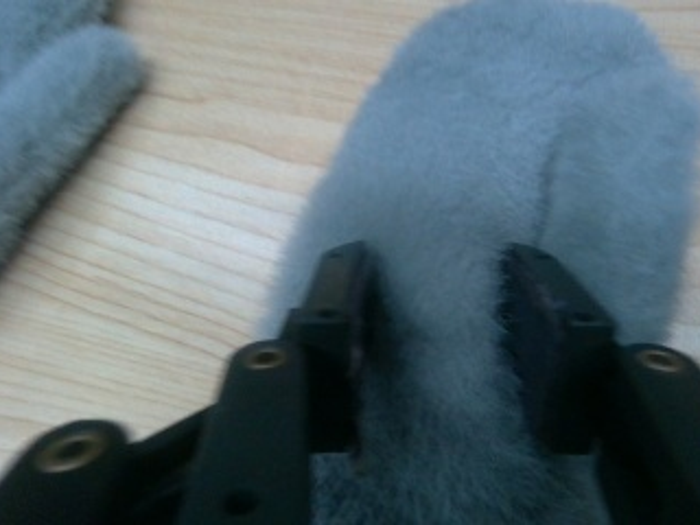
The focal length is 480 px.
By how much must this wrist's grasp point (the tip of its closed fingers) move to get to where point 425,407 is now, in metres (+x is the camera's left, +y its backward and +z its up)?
(0.003, 0.020, -0.020)

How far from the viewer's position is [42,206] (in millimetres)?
161

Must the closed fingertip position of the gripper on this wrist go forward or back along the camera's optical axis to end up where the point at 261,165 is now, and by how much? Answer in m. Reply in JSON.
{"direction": "forward", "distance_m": 0.048}

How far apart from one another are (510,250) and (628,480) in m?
0.048

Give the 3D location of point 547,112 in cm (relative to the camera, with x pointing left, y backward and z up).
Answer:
(-4.9, -11.3, 3.7)

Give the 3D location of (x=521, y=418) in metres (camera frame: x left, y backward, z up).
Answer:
(-0.033, -0.087, -0.030)

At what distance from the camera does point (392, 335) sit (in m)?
0.097

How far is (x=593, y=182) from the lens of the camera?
0.356ft

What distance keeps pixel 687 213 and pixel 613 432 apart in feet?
0.239

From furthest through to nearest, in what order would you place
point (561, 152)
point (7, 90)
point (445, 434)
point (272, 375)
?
1. point (7, 90)
2. point (561, 152)
3. point (445, 434)
4. point (272, 375)

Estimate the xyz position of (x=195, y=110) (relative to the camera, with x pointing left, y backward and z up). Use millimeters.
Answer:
(55, -174, 54)

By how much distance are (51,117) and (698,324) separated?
19.5cm

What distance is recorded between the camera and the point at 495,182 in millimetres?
106

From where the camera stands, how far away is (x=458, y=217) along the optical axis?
0.339 ft

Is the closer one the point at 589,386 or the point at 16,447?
the point at 589,386

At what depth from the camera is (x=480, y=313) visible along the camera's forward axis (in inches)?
3.78

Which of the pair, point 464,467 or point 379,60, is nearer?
point 464,467

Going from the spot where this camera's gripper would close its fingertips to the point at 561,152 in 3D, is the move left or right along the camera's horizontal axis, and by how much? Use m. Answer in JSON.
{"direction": "right", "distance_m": 0.034}

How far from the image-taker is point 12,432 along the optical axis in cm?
12.7

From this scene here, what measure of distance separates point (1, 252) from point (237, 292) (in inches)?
2.75

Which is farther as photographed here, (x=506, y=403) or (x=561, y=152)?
(x=561, y=152)

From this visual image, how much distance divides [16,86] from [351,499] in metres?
0.159

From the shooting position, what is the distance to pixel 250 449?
0.179 feet

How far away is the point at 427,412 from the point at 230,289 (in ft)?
0.234

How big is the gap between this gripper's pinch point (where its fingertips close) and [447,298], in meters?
0.014

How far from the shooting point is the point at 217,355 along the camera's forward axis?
0.129m

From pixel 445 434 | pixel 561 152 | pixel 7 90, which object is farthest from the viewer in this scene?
pixel 7 90
